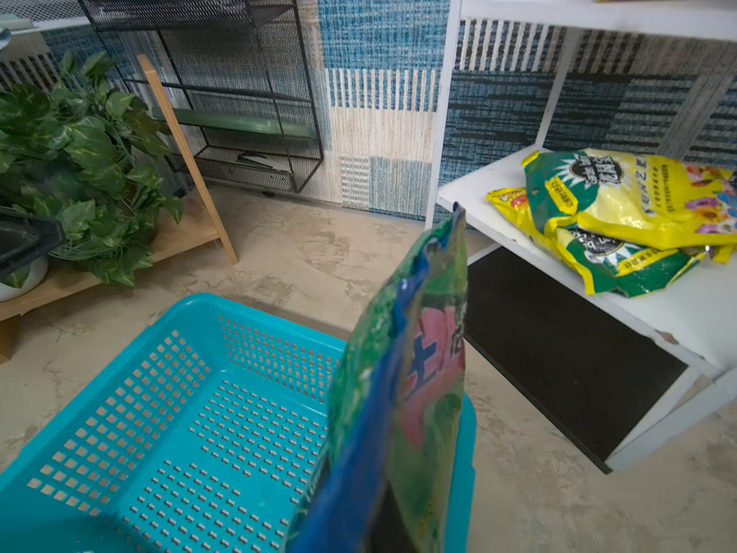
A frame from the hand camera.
Q1. Tell me the distance between the camera and the point at [598, 110]. Measure in millimetres. Tell me briefly.
A1. Looks like 481 millimeters.

Q2. Check whether the distance from the camera to the point at [511, 235] exceeds 480 millimeters.
A2. No

Q3. Could you estimate how far the point at [511, 463] is from the camera? Measure in millimetres. Tell me briefly.
A3. Looks like 345 millimeters.

Q4. camera to the point at [540, 184] distance pls
Measure in millimetres. Tell me briefly.
A4. Roughly 310 millimeters.

Q5. Let me know the depth of the point at [141, 344]. Measure in millimetres. Tell me briefly.
A5. Around 325 millimeters.

Q6. Distance between the point at [598, 110] and the point at [25, 348] please
Measure in millimetres. Tell me briefly.
A6. Roughly 936 millimeters.

Q7. Determine whether the point at [25, 348] or the point at [71, 455] is closer to the camera. Tell me briefly.
A7. Closer: the point at [71, 455]

Q8. Between the point at [540, 184] and the point at [71, 455], how far is it? Measure in millimetres. Tell me briefly.
A8. The distance is about 504 millimeters.

